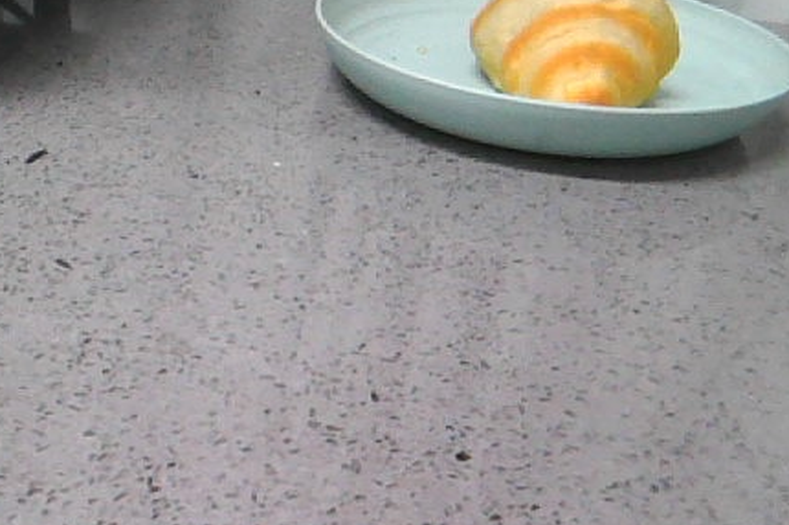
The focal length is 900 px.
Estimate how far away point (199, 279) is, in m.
0.26
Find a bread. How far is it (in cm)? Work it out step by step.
Position in the image: (577, 32)
Edges: (470, 29), (677, 38)
Size in pixels = √((677 − 470)² + (38 − 29)²) = 207 px
Actual size ≈ 8.3 cm
Depth = focal length × actual size / size in pixels = 900 × 8.3 / 207 = 36.1 cm
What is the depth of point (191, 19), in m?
0.45
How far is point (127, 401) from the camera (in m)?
0.21
